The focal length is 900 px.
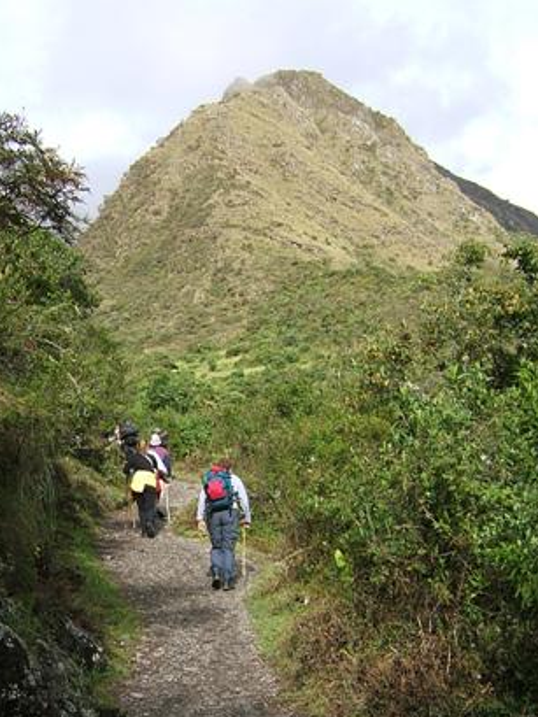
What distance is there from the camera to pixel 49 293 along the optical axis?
14723 millimetres

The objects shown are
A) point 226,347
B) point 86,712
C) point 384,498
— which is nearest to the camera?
point 86,712

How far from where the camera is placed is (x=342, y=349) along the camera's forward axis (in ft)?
142

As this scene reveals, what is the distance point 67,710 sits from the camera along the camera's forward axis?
517cm

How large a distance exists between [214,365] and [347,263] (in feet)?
90.6

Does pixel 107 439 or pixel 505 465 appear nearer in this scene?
pixel 505 465

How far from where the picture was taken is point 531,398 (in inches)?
286

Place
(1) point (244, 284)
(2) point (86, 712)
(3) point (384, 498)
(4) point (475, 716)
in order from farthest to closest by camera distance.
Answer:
(1) point (244, 284) > (3) point (384, 498) > (4) point (475, 716) > (2) point (86, 712)

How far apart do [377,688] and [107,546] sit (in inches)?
381

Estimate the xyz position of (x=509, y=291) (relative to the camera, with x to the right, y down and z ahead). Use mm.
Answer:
(4720, -1265, 18422)

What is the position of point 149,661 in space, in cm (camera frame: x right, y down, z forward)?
(-135, 344, 985)

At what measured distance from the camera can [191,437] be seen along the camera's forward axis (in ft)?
99.7

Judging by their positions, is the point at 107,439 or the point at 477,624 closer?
the point at 477,624

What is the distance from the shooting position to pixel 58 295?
14901 mm

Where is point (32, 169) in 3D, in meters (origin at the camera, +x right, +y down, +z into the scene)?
(-3.65, -2.89, 14.12)

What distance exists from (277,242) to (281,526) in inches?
2364

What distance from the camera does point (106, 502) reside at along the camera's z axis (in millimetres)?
21997

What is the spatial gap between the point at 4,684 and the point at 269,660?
5875 mm

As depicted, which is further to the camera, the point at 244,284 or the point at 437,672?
the point at 244,284

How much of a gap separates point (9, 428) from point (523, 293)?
13337 mm

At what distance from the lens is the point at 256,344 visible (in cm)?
5314

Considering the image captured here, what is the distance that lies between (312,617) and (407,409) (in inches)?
97.3

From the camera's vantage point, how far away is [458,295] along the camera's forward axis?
19.6 meters
